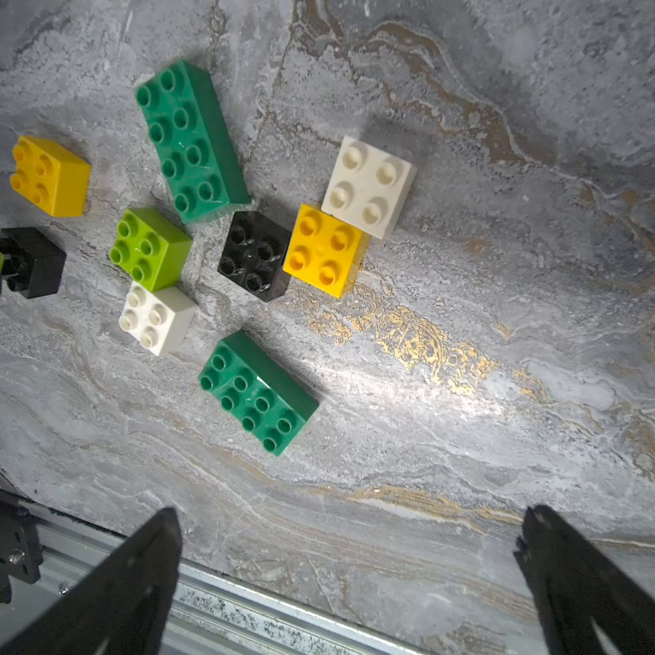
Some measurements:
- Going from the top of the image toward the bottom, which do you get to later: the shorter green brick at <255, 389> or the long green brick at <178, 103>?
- the shorter green brick
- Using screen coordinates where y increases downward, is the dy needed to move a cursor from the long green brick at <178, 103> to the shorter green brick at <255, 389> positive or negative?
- positive
